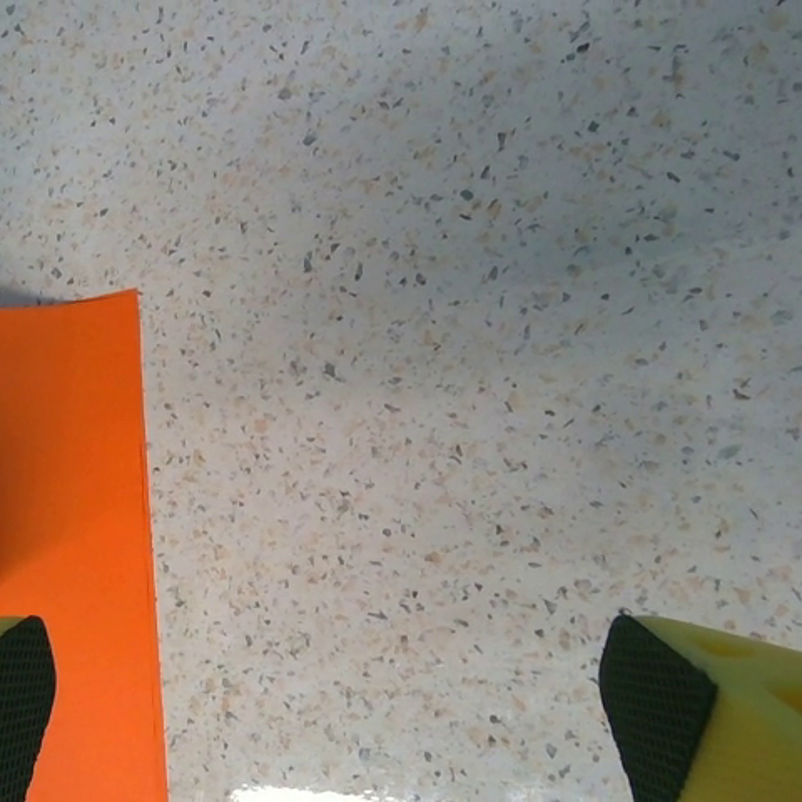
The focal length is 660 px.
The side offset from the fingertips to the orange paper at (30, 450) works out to 10.1 cm left.
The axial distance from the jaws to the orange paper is 12.8 cm.
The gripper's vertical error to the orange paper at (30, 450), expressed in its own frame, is 4.1 cm down.
